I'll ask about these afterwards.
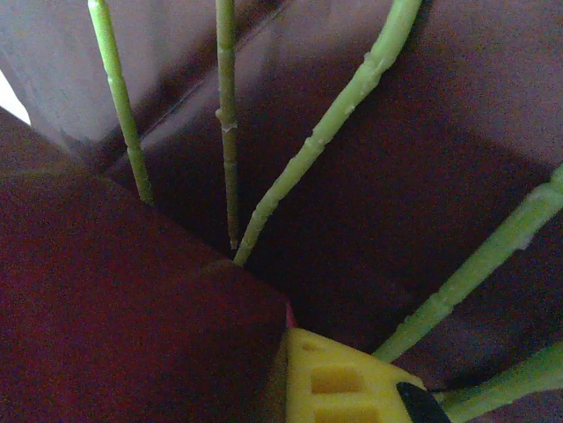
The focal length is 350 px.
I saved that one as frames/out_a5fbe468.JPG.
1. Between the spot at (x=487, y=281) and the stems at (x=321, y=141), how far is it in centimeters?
5.0 cm
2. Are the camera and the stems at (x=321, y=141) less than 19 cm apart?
yes
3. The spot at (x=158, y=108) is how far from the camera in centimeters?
13.6 cm
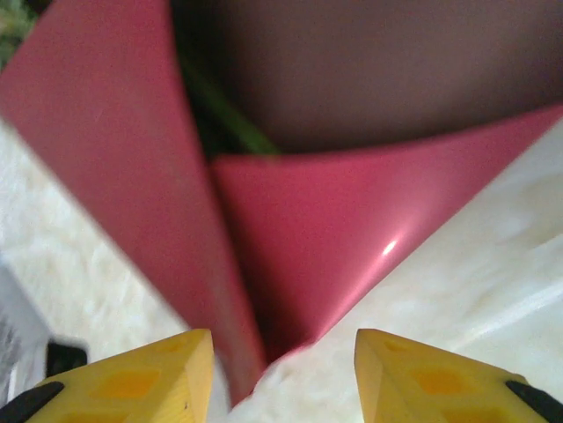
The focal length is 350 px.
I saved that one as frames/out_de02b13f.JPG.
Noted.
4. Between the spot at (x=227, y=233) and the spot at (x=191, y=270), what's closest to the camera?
the spot at (x=227, y=233)
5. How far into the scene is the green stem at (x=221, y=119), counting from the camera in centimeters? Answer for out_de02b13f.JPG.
22.8 cm
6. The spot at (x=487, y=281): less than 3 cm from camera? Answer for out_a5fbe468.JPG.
no
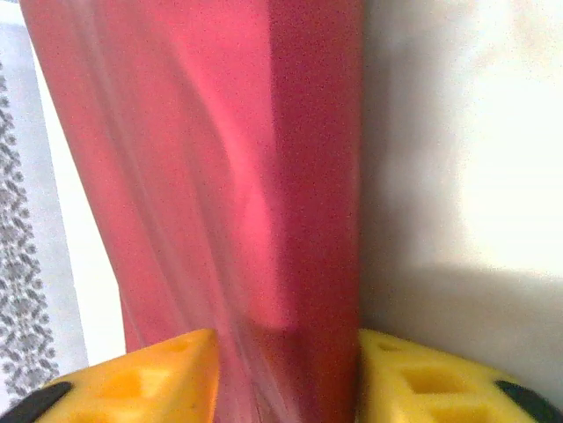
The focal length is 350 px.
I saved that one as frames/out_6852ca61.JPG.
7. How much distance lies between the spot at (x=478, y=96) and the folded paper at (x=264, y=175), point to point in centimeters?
4.4 cm
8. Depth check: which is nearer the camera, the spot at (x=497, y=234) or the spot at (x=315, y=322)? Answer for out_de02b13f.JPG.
the spot at (x=497, y=234)
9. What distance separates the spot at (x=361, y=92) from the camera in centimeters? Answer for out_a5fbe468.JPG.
7.4 cm
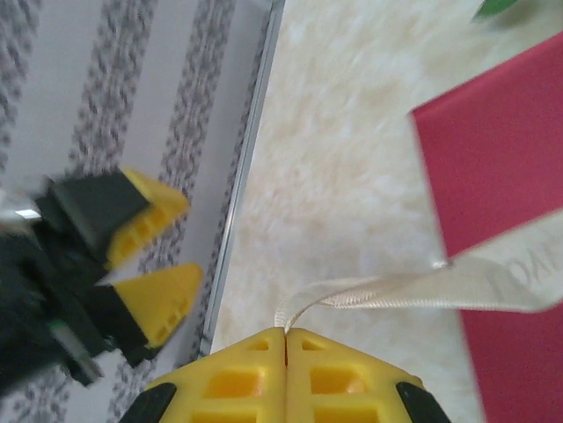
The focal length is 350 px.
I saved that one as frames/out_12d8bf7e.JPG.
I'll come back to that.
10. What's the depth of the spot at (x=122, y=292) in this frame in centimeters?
24.3 cm
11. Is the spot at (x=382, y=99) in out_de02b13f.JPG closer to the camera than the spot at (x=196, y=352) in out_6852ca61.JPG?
no
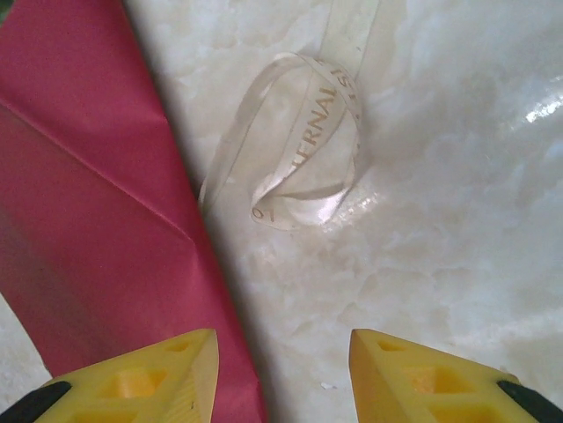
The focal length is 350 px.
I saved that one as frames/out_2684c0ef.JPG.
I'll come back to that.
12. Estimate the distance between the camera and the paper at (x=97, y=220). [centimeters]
24.9 cm
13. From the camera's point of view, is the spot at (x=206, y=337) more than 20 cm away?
no
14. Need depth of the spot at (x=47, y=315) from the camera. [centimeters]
29.5 cm
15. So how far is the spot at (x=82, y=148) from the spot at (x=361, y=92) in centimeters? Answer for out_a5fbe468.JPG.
20.7 cm
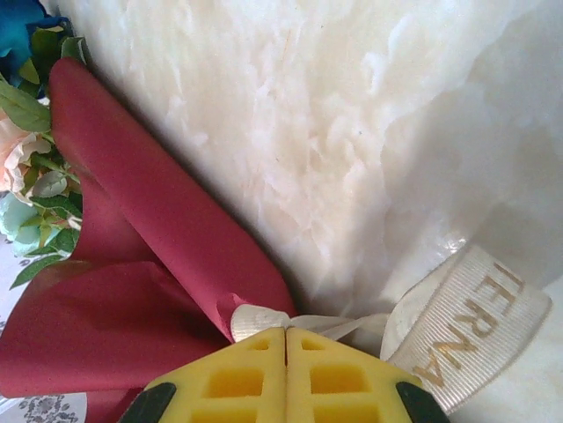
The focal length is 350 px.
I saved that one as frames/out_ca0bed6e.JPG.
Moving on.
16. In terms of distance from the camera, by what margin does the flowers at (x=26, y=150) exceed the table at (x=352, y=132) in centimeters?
10.4 cm
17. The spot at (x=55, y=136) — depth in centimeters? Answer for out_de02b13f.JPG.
31.0 cm
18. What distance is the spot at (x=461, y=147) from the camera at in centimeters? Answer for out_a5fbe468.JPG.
6.8 cm
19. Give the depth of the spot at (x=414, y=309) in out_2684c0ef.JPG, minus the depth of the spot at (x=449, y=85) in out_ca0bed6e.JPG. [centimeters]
10.9 cm
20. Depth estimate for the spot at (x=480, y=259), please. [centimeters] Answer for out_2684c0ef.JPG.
18.4 cm
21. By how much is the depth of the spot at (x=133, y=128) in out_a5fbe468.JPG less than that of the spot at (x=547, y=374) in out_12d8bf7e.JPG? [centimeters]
9.1 cm
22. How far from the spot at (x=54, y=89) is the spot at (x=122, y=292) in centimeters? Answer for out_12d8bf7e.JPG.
36.5 cm
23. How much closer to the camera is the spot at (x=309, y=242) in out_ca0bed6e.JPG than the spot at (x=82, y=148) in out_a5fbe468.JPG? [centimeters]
4.4 cm
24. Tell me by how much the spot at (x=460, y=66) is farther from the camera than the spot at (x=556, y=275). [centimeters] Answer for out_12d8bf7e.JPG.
10.6 cm
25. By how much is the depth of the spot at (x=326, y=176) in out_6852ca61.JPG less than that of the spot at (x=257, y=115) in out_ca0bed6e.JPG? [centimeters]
8.8 cm
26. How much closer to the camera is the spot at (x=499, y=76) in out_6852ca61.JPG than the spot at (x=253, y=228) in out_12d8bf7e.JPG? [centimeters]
47.7 cm
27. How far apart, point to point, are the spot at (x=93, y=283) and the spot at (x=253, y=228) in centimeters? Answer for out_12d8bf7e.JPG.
37.9 cm
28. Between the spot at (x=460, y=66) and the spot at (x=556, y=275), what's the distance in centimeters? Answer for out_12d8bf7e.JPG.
22.1 cm
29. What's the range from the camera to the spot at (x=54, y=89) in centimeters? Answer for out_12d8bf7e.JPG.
45.8 cm
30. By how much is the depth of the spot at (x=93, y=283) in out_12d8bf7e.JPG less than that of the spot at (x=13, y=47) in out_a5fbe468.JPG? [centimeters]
5.7 cm
